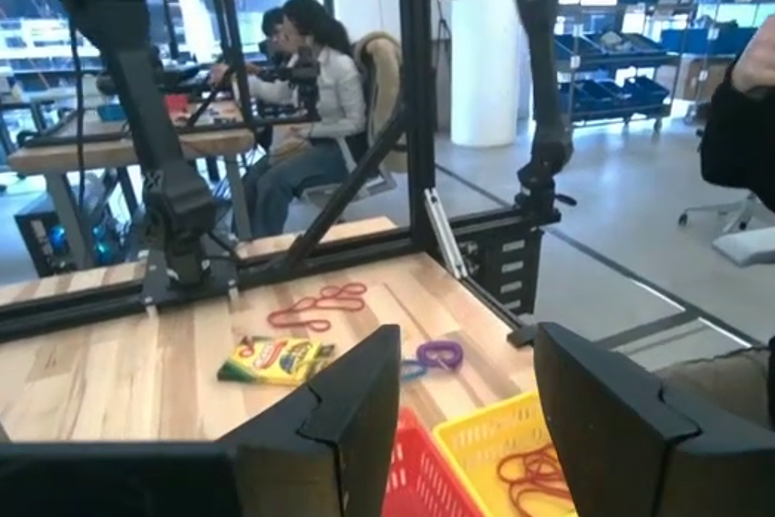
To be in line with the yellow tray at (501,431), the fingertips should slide 5.0 cm right.
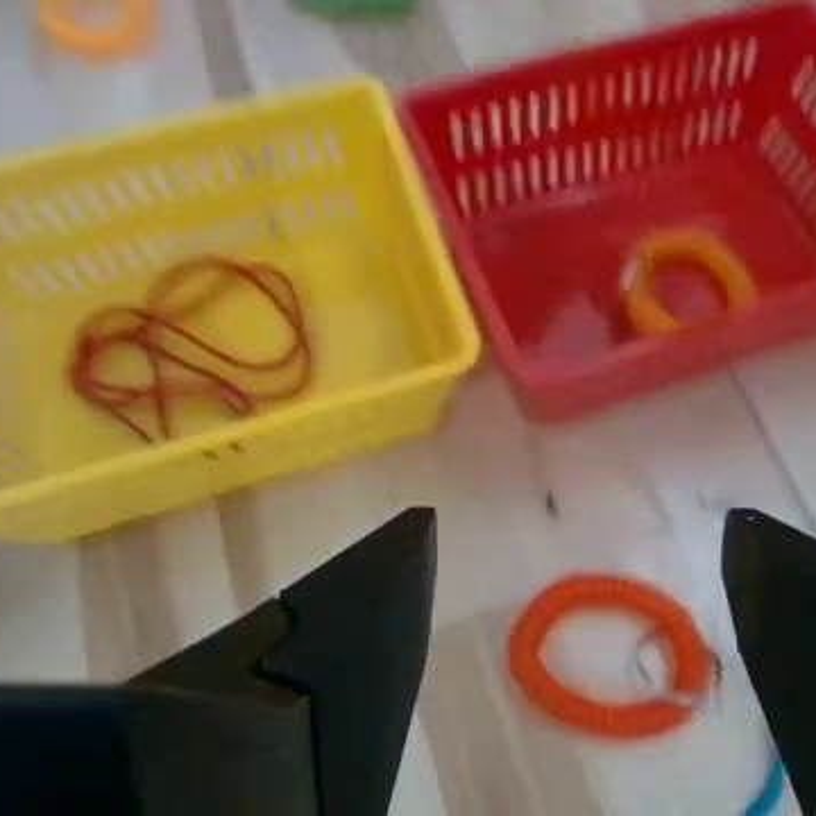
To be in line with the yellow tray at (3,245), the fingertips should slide 17.3 cm left.
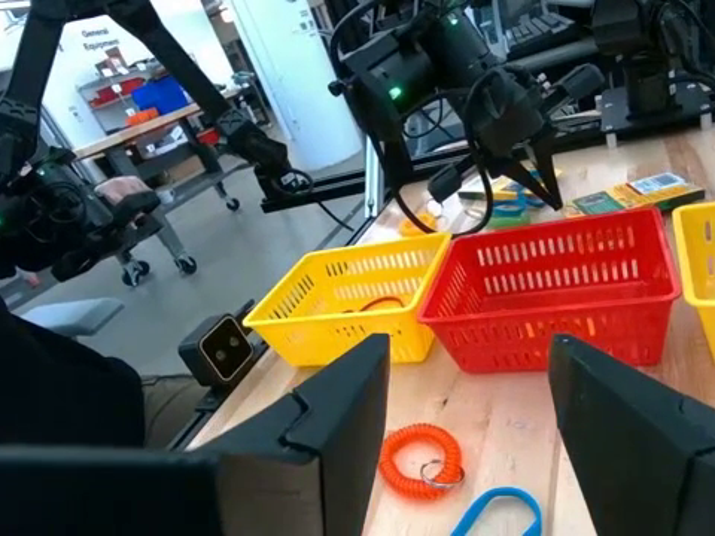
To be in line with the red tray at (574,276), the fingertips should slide 10.4 cm right.
